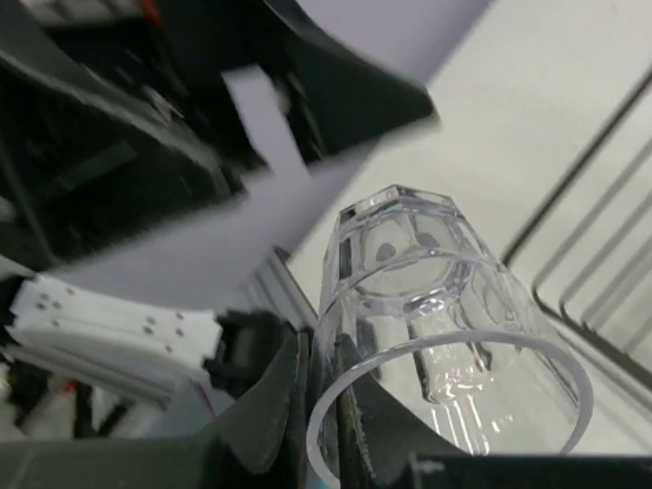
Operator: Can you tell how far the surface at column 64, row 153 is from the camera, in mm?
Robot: ~172 millimeters.
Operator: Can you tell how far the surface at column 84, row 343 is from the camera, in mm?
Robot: ~512 millimeters.
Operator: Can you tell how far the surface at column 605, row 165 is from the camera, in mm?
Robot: ~482 millimeters.
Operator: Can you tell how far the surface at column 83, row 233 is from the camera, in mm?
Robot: ~180 millimeters.
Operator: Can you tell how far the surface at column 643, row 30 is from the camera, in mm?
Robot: ~525 millimeters.
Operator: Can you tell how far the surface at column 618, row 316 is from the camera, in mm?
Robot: ~408 millimeters.
